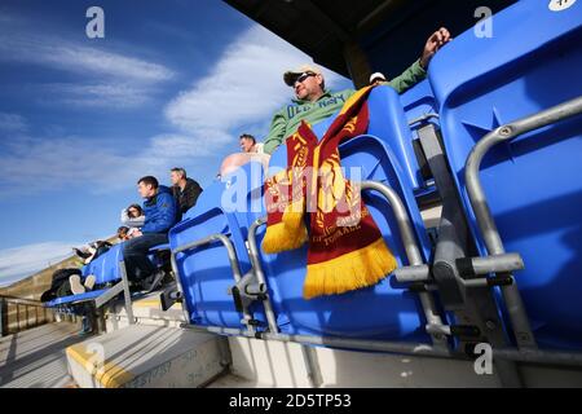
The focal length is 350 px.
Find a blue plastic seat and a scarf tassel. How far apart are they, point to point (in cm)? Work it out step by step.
Blue plastic seat: pixel (366, 303), depth: about 80.5 cm
Scarf tassel: pixel (349, 271), depth: about 76.3 cm
Gap in the image plane: about 9.3 cm
Depth gap = 80.5 - 76.3 = 4.2 cm
Total distance = sqrt(gap in the image plane^2 + depth gap^2) = sqrt(9.3^2 + 4.2^2) = 10.2 cm
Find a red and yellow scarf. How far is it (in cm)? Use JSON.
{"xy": [327, 208], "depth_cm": 80.1}
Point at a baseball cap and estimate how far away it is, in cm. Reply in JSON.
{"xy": [298, 73], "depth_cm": 166.7}
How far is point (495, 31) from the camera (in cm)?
62.6
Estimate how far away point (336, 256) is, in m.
0.79
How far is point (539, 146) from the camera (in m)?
0.60
